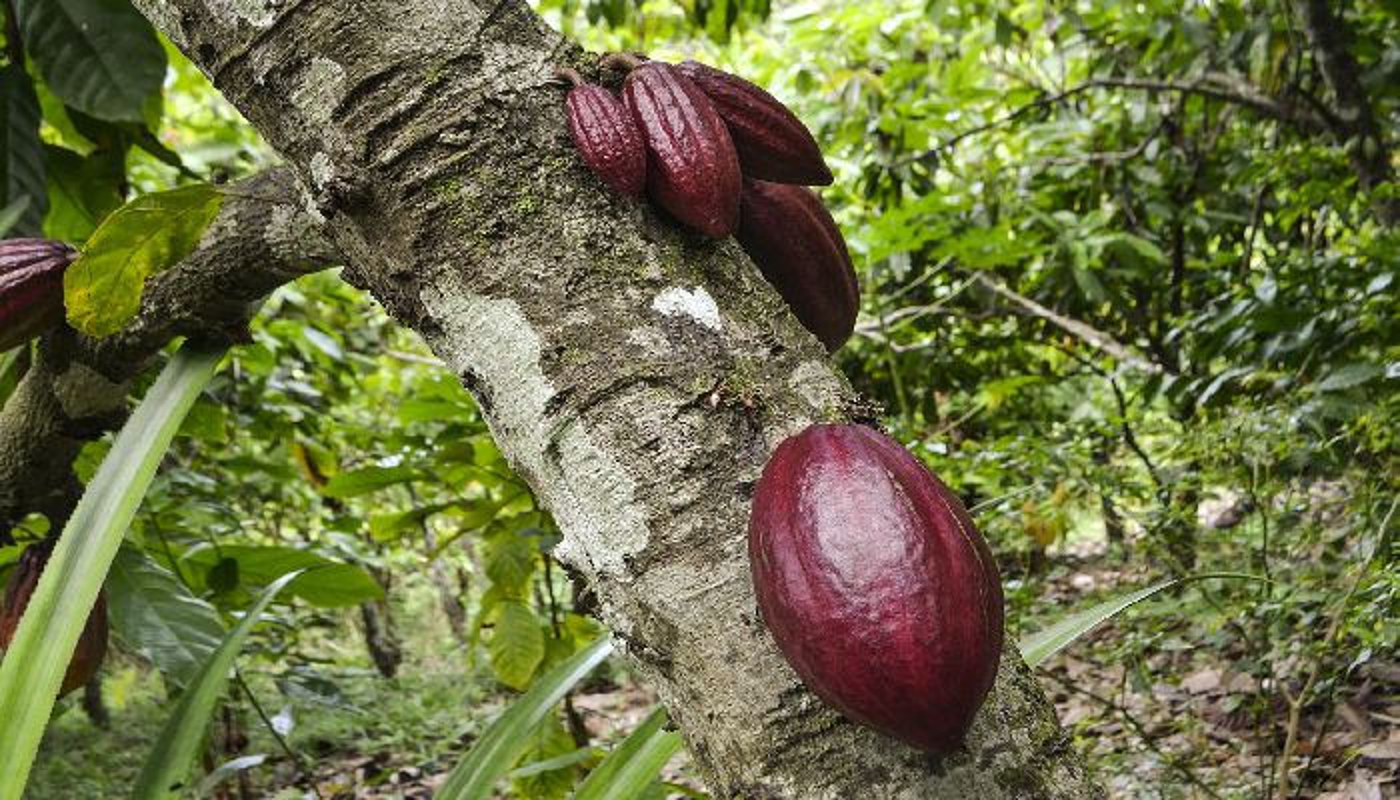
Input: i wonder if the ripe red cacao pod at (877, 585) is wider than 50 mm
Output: yes
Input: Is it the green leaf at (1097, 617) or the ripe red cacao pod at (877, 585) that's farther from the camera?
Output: the green leaf
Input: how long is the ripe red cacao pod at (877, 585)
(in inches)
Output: 6.9 in
